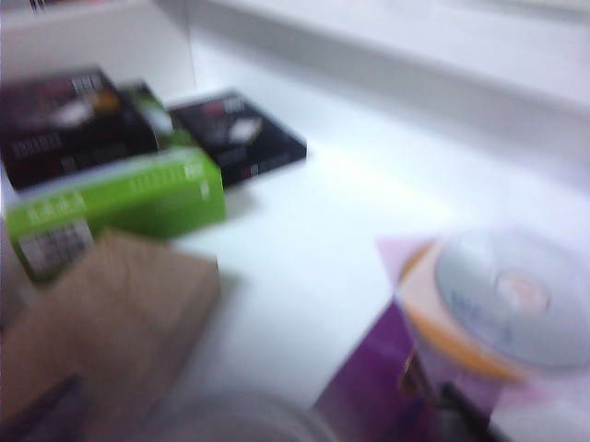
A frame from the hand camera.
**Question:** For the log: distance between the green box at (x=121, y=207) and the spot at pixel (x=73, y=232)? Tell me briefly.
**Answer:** approx 1.3 inches

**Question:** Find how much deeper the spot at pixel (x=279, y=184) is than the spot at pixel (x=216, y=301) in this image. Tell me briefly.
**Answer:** 4.3 inches, approximately.

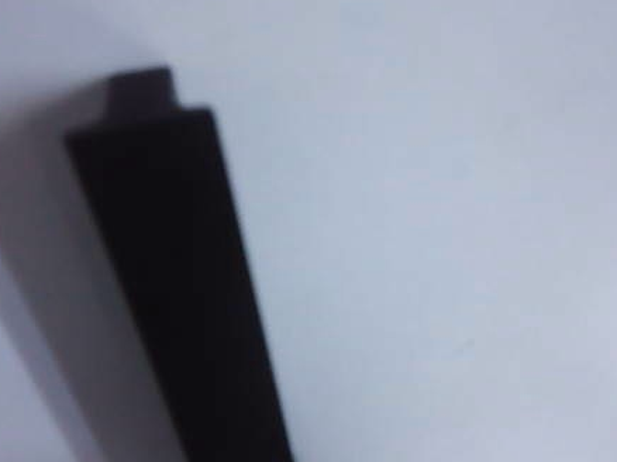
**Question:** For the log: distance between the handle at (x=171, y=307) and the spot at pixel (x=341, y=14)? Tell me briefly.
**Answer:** approx 1.5 inches

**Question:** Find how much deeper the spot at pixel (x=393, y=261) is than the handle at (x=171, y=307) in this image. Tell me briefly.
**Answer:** 0.9 inches, approximately.

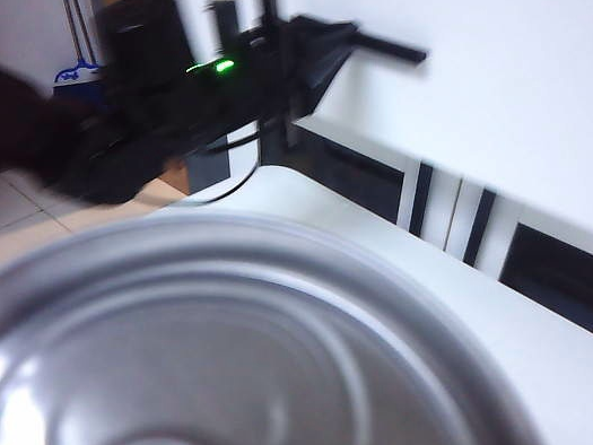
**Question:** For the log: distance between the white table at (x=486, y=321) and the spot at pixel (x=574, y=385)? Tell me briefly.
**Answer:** approx 3.5 inches

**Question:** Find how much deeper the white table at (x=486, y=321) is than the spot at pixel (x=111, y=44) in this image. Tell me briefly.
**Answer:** 5.8 inches, approximately.

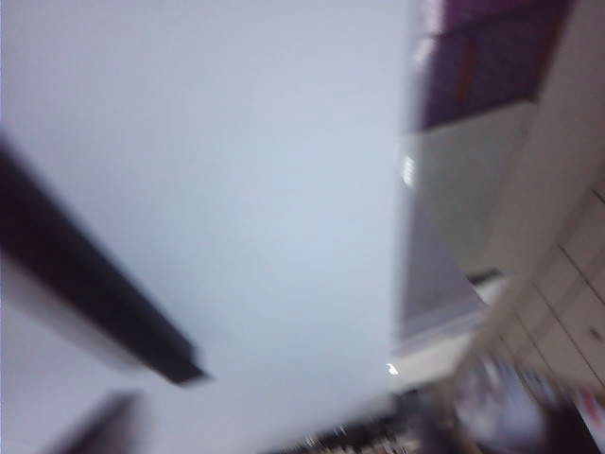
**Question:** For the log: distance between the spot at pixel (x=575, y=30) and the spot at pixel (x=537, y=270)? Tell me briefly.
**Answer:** approx 74.8 inches

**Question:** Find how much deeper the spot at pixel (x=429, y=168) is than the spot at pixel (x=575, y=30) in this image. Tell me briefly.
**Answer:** 14.1 inches, approximately.

